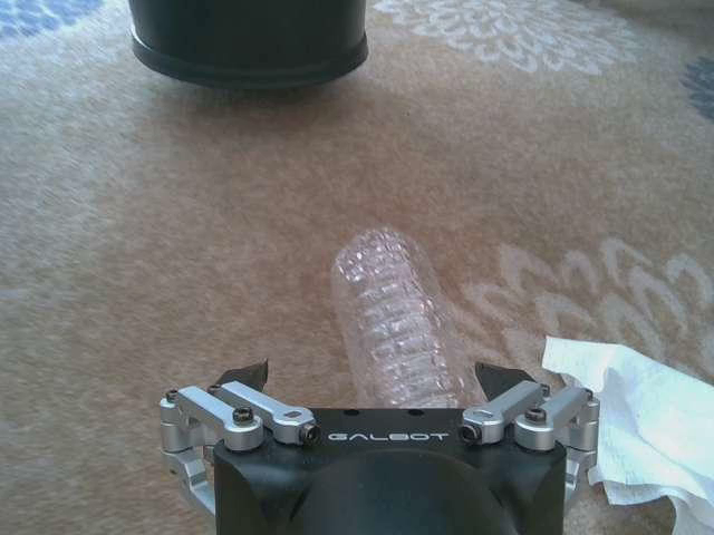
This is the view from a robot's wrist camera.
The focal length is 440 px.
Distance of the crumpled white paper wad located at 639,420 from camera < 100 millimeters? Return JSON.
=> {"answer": false}
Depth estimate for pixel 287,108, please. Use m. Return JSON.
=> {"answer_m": 0.428}
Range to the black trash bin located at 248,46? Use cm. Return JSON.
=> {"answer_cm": 35.1}
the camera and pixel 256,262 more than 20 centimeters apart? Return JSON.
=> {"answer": true}
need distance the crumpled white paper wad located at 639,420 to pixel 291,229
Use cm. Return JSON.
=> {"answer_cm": 24.9}
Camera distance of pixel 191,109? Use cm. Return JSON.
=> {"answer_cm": 40.6}
